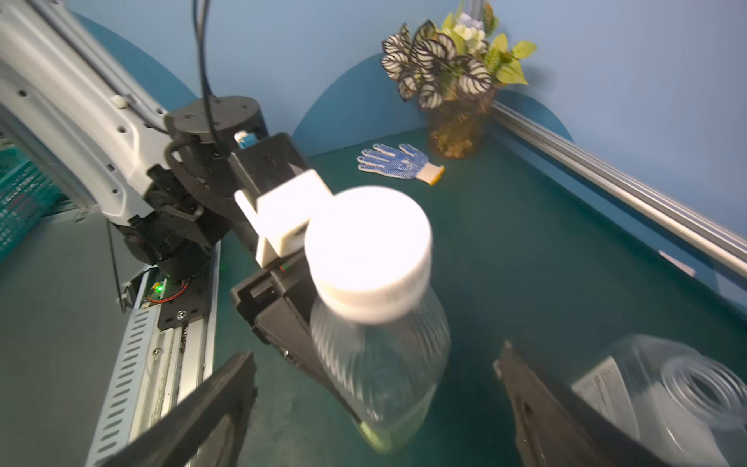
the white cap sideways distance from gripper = Left: 6 millimetres.
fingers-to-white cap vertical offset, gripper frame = Up: 49 millimetres.
